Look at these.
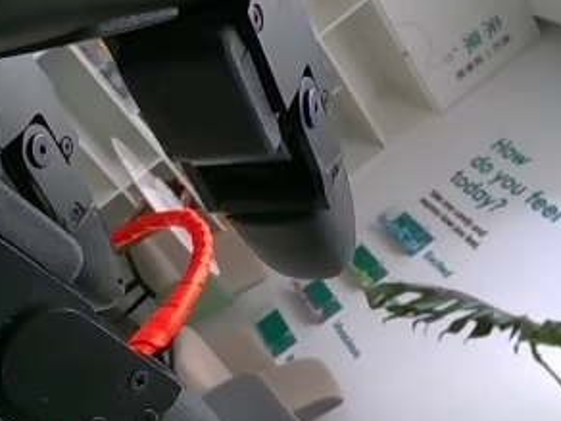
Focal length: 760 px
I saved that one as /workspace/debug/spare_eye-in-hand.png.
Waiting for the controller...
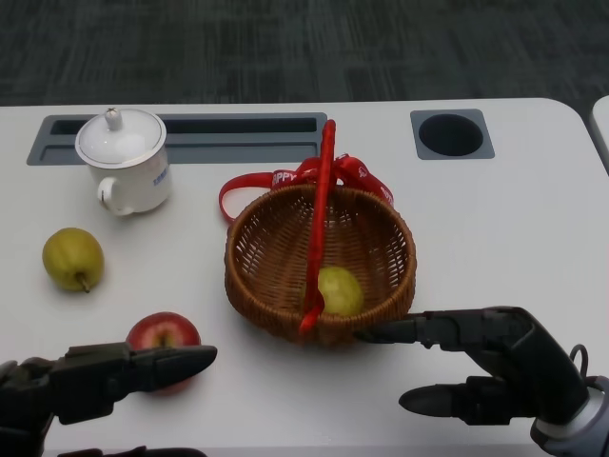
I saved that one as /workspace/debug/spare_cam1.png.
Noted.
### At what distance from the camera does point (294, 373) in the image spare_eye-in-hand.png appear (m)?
2.96 m

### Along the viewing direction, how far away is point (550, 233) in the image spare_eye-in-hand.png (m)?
3.12 m

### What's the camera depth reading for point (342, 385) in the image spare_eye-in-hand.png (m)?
3.11 m

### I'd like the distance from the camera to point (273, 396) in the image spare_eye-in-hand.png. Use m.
2.79 m

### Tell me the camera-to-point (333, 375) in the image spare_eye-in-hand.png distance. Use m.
2.97 m

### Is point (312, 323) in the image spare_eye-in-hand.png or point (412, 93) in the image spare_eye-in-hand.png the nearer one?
point (312, 323) in the image spare_eye-in-hand.png

